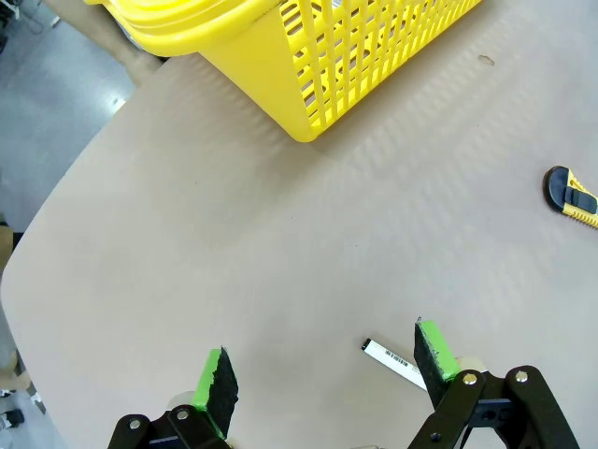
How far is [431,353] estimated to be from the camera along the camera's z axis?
101 millimetres

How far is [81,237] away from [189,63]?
209 mm

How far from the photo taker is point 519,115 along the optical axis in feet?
0.764

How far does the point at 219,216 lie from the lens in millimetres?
271

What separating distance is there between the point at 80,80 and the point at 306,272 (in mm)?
2073

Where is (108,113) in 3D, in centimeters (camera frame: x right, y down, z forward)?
(-95.3, -57.2, 146.1)

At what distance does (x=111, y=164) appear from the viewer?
0.998ft

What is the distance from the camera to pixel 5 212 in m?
1.594

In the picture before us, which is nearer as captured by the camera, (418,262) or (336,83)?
(336,83)

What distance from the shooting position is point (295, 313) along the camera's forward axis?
24.8 cm

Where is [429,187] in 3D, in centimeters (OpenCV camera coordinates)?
(10.0, -3.0, 24.1)

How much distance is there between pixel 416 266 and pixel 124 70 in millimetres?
1833

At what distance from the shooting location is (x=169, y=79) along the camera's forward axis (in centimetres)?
30.5

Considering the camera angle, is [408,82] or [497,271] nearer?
[497,271]

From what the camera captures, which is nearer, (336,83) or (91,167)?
(336,83)

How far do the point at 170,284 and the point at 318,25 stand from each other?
0.229 meters

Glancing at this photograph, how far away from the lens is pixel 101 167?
307mm

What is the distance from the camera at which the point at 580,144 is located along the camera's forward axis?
217 millimetres

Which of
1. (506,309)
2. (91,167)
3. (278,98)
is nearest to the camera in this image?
(278,98)

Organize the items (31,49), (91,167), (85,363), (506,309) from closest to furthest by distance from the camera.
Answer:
(506,309)
(85,363)
(91,167)
(31,49)

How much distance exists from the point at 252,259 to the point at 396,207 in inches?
4.60

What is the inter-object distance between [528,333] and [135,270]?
1.102 feet

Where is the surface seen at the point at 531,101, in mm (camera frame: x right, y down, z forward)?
(205, -110, 232)
